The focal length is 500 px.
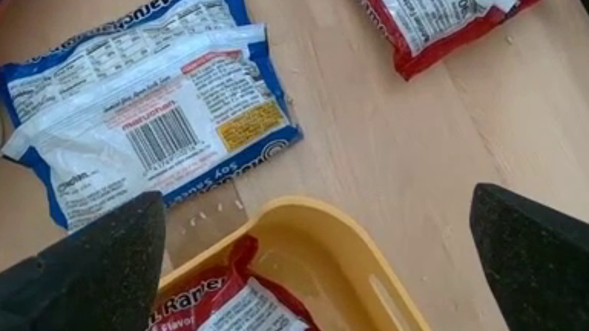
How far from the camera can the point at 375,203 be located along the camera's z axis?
0.28 m

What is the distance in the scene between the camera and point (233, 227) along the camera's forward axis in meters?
0.27

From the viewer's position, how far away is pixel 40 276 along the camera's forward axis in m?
0.07

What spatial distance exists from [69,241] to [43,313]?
21 millimetres

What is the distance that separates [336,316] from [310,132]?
100mm

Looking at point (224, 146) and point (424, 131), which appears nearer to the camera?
point (224, 146)

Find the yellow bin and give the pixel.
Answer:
[378,304]

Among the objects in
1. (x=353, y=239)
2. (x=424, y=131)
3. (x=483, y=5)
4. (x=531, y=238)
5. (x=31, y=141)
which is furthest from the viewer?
(x=424, y=131)

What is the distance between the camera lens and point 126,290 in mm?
88

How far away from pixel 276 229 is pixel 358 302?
0.06 meters

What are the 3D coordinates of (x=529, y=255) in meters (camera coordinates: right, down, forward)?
(0.039, 0.015, 0.087)

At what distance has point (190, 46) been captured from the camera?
0.813 ft

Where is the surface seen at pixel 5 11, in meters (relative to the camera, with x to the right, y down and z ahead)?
(-0.169, -0.090, 0.278)

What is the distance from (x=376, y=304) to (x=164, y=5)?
0.19 m

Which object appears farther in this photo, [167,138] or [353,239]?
[167,138]

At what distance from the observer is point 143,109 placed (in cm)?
24.3

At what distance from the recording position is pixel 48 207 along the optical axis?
266 millimetres

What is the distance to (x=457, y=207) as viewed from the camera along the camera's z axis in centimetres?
28.9
